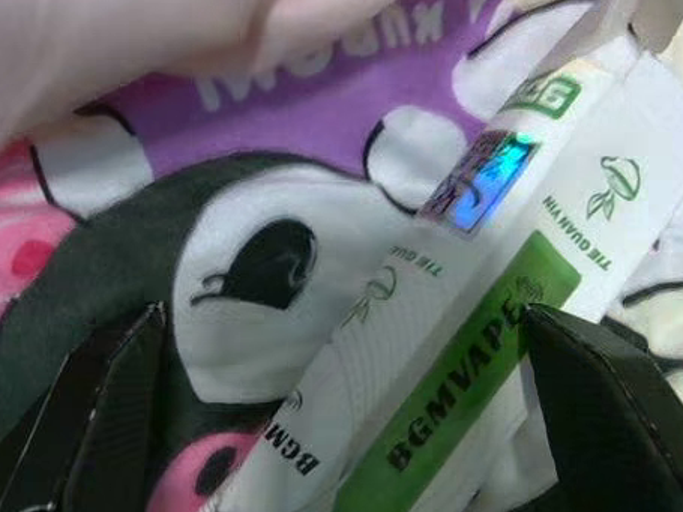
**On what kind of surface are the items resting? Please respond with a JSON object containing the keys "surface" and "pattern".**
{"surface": "fabric", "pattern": "colourful cartoon characters"}

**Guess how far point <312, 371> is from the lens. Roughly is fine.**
Point <312, 371> sits 105 mm from the camera.

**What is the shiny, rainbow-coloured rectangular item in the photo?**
A holographic sticker

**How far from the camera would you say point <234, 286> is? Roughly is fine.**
From the lens, point <234, 286> is about 112 mm away.

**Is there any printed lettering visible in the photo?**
Yes

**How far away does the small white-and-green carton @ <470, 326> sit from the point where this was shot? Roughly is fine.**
The distance between the camera and the small white-and-green carton @ <470, 326> comes out to 106 mm.

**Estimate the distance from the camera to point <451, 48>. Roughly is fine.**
From the viewpoint of this photo, point <451, 48> is 131 mm away.

